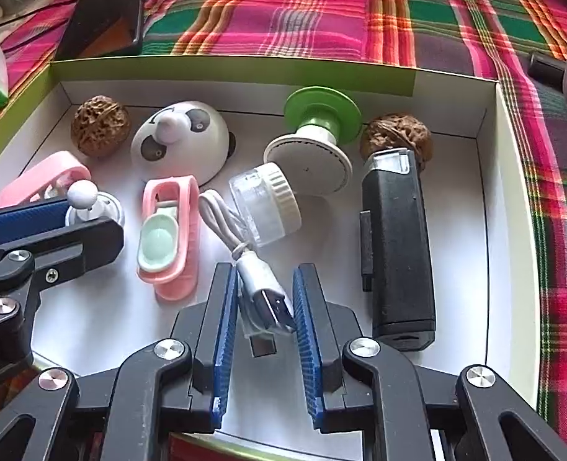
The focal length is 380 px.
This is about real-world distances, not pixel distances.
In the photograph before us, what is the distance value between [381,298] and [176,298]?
0.073 meters

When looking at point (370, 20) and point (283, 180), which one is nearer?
point (283, 180)

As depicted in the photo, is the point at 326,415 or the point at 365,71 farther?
the point at 365,71

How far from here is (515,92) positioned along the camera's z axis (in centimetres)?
18.0

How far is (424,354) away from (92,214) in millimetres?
130

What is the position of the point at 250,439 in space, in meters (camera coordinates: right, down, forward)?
(-0.010, 0.068, 0.110)

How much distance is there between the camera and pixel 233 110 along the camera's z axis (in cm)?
18.2

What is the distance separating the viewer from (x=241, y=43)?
22.2 centimetres

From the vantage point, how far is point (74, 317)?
135 millimetres

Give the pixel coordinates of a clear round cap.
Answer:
(267,201)

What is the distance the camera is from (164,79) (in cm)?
17.5

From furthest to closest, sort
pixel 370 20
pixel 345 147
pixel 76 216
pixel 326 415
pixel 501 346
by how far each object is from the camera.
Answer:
pixel 370 20
pixel 345 147
pixel 76 216
pixel 501 346
pixel 326 415

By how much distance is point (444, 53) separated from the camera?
0.664 feet

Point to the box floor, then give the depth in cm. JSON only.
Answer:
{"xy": [458, 218], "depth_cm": 14.3}

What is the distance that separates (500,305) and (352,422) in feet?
0.240

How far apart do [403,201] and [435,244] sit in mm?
31

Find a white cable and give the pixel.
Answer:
(258, 291)

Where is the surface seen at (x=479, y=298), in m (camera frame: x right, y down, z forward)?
(0.071, 0.027, 0.125)

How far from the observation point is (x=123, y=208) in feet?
0.528

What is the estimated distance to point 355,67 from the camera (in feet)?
0.483
